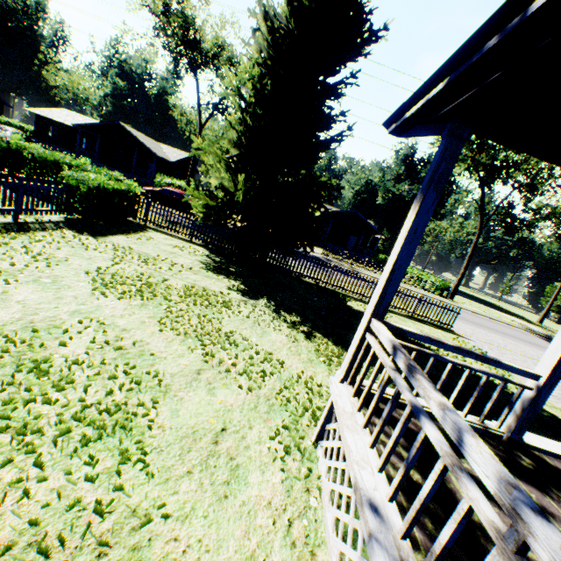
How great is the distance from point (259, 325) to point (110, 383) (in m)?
3.93

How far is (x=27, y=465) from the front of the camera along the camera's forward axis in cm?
261

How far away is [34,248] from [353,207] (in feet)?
190

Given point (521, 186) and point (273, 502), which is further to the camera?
point (521, 186)

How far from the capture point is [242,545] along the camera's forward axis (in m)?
2.58

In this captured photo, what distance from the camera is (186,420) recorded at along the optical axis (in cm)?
371

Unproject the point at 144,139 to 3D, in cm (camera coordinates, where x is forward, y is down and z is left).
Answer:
(3753, -1882, 1824)

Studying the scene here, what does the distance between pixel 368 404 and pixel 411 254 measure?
6.60ft

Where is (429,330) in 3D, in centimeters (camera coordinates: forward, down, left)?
(1366, 245, -728)

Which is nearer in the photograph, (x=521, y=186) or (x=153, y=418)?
(x=153, y=418)

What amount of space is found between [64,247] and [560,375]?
430 inches

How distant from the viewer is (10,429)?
286 centimetres

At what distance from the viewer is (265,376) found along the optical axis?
5.20m

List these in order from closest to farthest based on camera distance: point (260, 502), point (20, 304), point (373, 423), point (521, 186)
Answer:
1. point (260, 502)
2. point (373, 423)
3. point (20, 304)
4. point (521, 186)

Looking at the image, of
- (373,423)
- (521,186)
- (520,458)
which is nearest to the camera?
(373,423)

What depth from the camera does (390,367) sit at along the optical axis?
2807 mm

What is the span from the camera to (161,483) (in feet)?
9.34

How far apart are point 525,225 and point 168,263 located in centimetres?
3905

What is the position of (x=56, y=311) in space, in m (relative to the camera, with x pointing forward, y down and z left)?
(5.00, 0.55, 3.99)

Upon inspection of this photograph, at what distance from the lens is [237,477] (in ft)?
10.5

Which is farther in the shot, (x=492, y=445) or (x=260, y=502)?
(x=492, y=445)

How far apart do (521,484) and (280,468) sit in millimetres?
2768

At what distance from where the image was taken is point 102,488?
263cm
